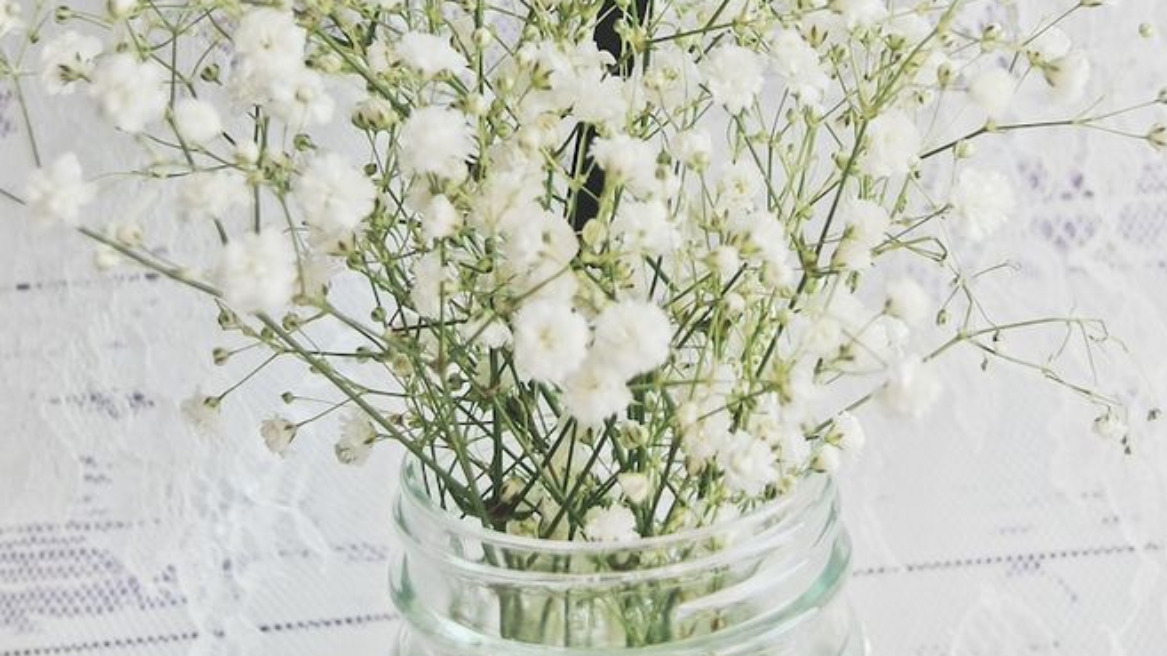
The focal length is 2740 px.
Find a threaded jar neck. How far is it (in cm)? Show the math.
Position in the image: (615, 578)
Opposite edges: (391, 585), (842, 573)
Size in pixels = sqrt((842 - 391)^2 + (585 - 573)^2) = 451 px
True size ≈ 6.9 cm
Depth = focal length * true size / size in pixels = 2740 * 6.9 / 451 = 41.9 cm
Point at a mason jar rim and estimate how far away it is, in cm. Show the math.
Position in the image: (615, 546)
Opposite edges: (430, 518), (835, 488)
Size in pixels = sqrt((835 - 430)^2 + (518 - 488)^2) = 406 px
True size ≈ 6.3 cm
Depth = focal length * true size / size in pixels = 2740 * 6.3 / 406 = 42.5 cm
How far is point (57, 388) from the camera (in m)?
0.50
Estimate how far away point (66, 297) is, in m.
0.50
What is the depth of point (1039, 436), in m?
0.52
